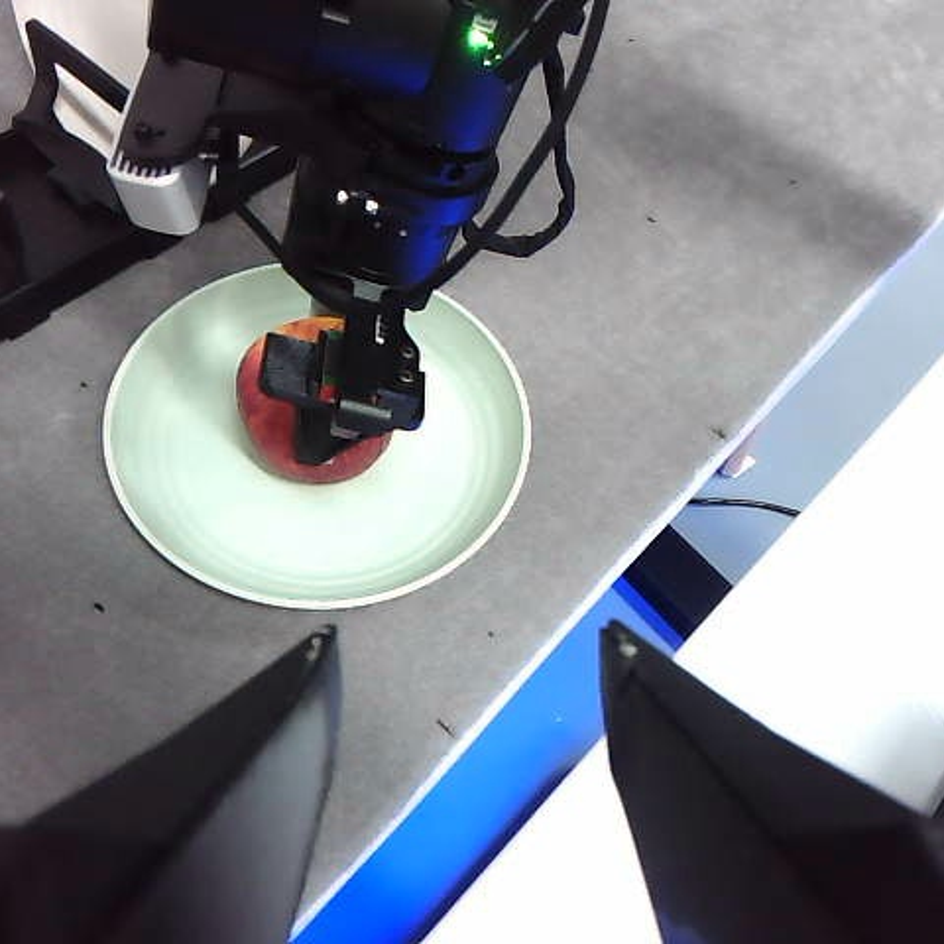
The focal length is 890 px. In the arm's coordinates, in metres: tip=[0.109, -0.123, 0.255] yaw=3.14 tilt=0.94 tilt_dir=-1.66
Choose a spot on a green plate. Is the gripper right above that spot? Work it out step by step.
Green plate: at (183, 512)
Going straight down, the gripper lands at: (401, 905)
Error right in the image ≈ -0.106 m
Error up in the image ≈ 0.160 m
Image right, in the arm's axes = (cos(yaw), sin(yaw)) = (cos(3.14), sin(3.14)) = (-1.000, 0.002)
Image up, in the arm's axes = (-sin(yaw), cos(yaw)) = (-0.002, -1.000)
Move = error right · image right + error up · image up = -0.106 · (-1.000, 0.002) + 0.160 · (-0.002, -1.000) = (0.106, -0.160) m
New position = tip + move = (0.109, -0.123) + (0.106, -0.160) = (0.215, -0.283) m
Length of the move = √(0.106² + (-0.160)²) = 0.192 m
Lined up (within 0.02 m)? 0.192 ≥ 0.02, so no
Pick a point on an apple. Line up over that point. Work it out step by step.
Apple: at (290, 421)
Going straight down, the gripper lands at: (401, 905)
Error right in the image ≈ -0.058 m
Error up in the image ≈ 0.184 m
Image right, in the arm's axes = (cos(yaw), sin(yaw)) = (cos(3.14), sin(3.14)) = (-1.000, 0.002)
Image up, in the arm's axes = (-sin(yaw), cos(yaw)) = (-0.002, -1.000)
Move = error right · image right + error up · image up = -0.058 · (-1.000, 0.002) + 0.184 · (-0.002, -1.000) = (0.058, -0.184) m
New position = tip + move = (0.109, -0.123) + (0.058, -0.184) = (0.167, -0.307) m
Length of the move = √(0.058² + (-0.184)²) = 0.193 m
Already lined up (within 0.02 m)? 0.193 ≥ 0.02, so no
